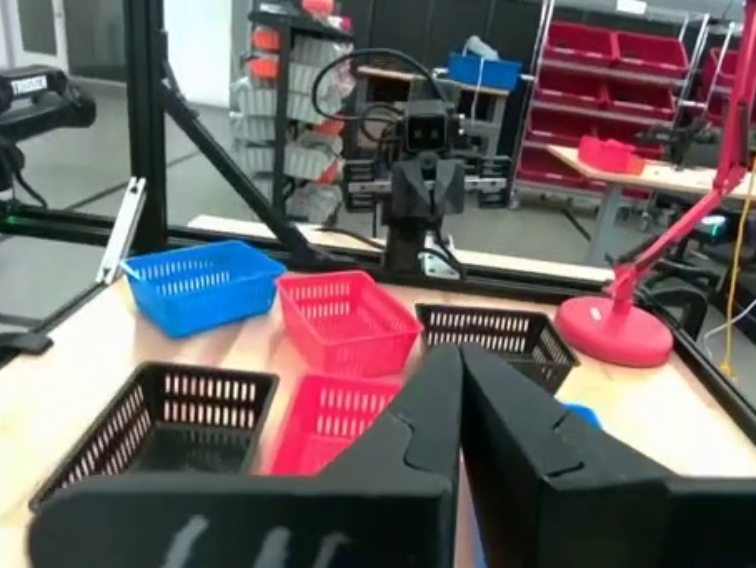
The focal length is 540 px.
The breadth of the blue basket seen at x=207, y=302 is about 159 mm.
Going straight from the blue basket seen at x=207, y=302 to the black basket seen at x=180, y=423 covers 160 mm.
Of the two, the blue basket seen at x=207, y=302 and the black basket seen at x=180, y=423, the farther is the blue basket.
